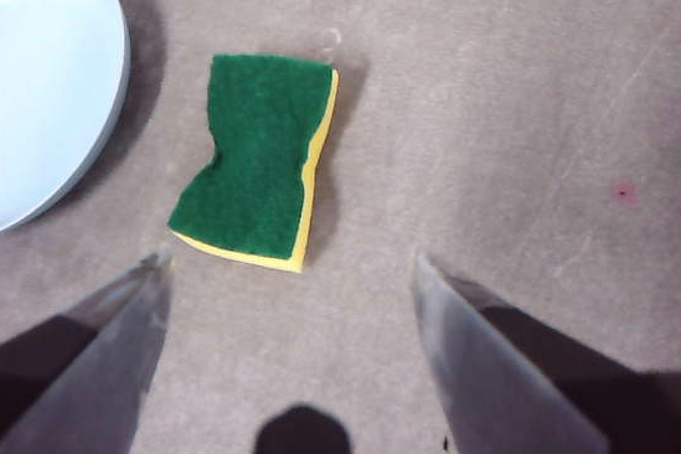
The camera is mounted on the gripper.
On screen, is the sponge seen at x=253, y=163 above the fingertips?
Yes.
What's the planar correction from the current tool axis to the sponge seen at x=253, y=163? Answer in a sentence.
Move the gripper 20 mm to the left and 31 mm down.
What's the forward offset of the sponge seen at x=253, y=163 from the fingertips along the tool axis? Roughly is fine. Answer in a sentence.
I'd say 141 mm.
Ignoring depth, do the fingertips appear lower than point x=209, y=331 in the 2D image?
No.
